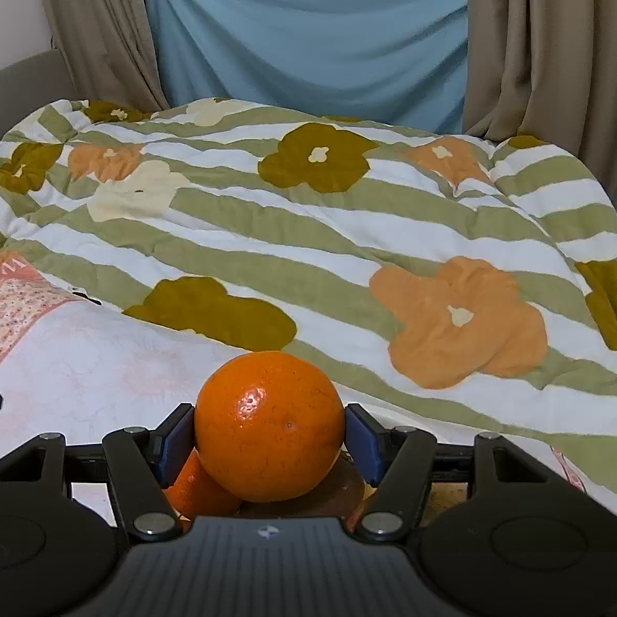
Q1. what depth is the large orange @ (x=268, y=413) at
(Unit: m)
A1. 0.123 m

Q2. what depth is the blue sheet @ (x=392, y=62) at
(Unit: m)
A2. 1.017 m

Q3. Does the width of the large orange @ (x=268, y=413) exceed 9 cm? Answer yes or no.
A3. no

